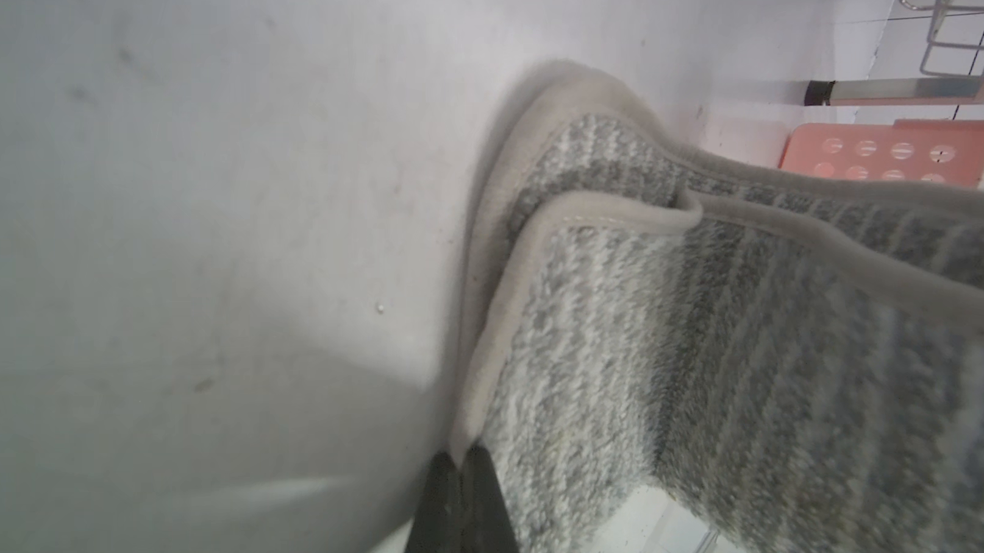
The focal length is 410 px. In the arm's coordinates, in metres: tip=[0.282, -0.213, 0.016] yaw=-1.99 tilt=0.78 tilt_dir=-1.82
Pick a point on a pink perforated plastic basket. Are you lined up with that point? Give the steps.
Pink perforated plastic basket: at (891, 144)
Where the gripper would land if lowered straight down: (434, 463)
Error right in the picture ≈ 0.282 m
Error up in the picture ≈ 0.046 m
Picture right, in the arm's axes = (cos(yaw), sin(yaw)) = (cos(-1.99), sin(-1.99)) = (-0.407, -0.913)
Picture up, in the arm's axes = (-sin(yaw), cos(yaw)) = (0.913, -0.407)
Move = error right × picture right + error up × picture up = 0.282 × (-0.407, -0.913) + 0.046 × (0.913, -0.407) = (-0.073, -0.276) m
Target = tip + move = (0.282, -0.213) + (-0.073, -0.276) = (0.209, -0.489) m
Length of the move = √((-0.073)² + (-0.276)²) = 0.285 m
Lined up (within 0.02 m)? 0.285 ≥ 0.02, so no
